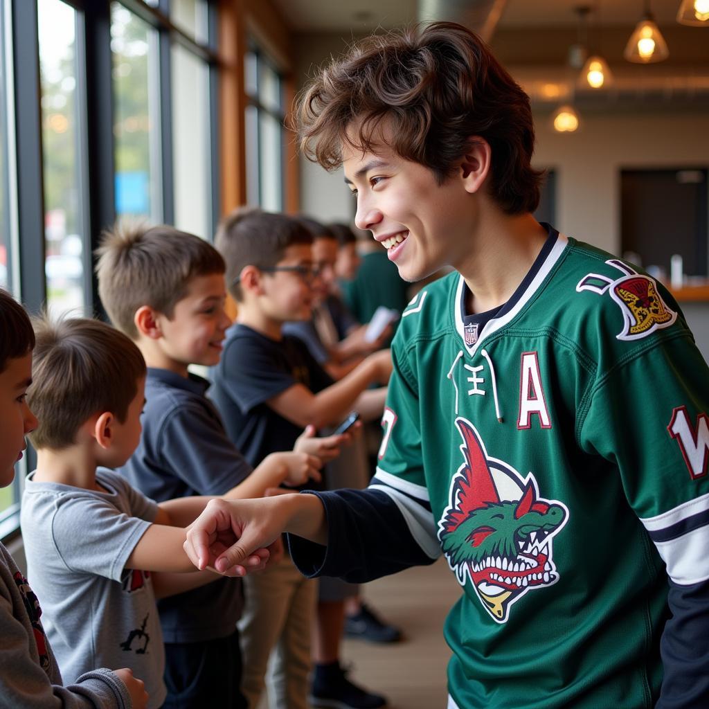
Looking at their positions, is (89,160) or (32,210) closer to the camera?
(32,210)

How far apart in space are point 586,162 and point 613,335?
29.5 ft

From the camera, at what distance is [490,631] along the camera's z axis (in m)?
1.11

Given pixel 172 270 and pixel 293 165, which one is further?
pixel 293 165

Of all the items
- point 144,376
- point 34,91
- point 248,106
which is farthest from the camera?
point 248,106

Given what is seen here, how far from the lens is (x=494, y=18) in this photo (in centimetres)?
605

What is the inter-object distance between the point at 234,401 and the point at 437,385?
44.1 inches

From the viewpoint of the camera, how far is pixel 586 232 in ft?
30.8

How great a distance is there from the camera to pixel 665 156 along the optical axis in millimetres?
9391

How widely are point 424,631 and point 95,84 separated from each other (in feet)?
7.62

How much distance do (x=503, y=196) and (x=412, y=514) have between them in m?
0.47

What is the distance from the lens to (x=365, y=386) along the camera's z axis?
239cm

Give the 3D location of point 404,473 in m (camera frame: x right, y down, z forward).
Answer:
(0.07, 0.17, 1.27)

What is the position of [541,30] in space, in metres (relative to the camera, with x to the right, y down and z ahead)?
(1.99, -3.46, 9.20)

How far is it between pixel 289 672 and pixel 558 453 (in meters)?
1.57

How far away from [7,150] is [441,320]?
160cm

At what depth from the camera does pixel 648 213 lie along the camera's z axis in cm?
967

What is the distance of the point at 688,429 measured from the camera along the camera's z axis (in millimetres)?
921

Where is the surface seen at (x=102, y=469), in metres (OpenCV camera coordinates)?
(-0.44, 0.20, 1.50)

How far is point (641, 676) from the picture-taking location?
3.32 ft

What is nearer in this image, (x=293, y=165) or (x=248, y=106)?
(x=248, y=106)

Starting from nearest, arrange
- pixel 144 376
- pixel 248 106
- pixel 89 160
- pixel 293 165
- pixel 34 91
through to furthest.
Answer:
1. pixel 144 376
2. pixel 34 91
3. pixel 89 160
4. pixel 248 106
5. pixel 293 165

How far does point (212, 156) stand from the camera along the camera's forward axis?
5250 millimetres
